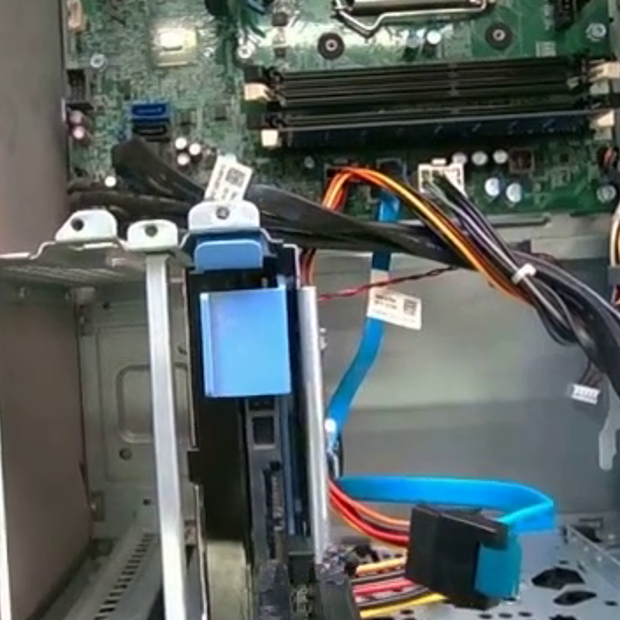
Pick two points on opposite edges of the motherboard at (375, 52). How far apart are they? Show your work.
Real size ≈ 24.2 cm
Edges: (65, 52), (612, 52)
Size in pixels = 612 − 65 = 547 px
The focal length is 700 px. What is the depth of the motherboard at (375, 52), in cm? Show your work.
Distance = focal length × real size ÷ size in pixels = 700 × 24.2 ÷ 547 = 31.0 cm
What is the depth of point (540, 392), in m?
0.328
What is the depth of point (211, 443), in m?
0.177
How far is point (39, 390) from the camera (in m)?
0.264
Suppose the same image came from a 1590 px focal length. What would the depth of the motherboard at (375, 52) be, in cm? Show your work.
Distance = focal length × real size ÷ size in pixels = 1590 × 24.2 ÷ 547 = 70.3 cm
